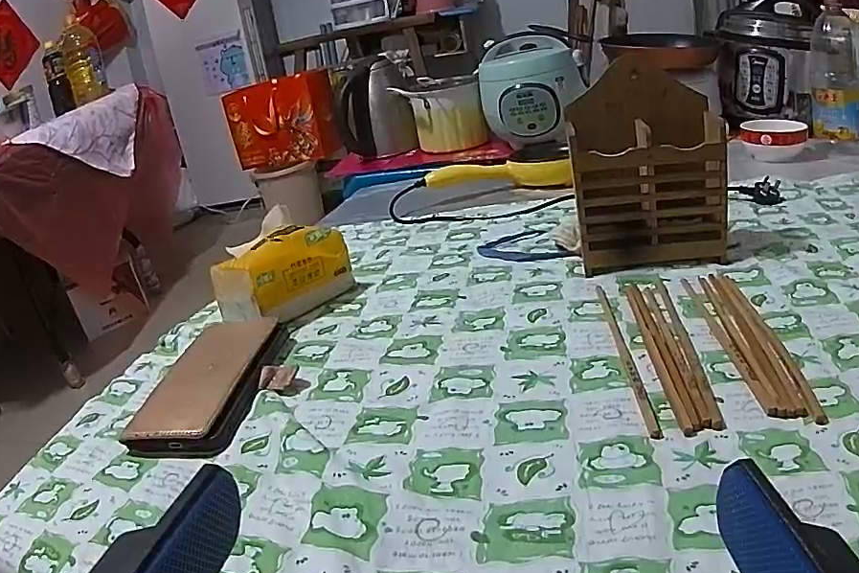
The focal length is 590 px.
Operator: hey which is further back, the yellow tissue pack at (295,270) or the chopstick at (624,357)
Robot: yellow tissue pack
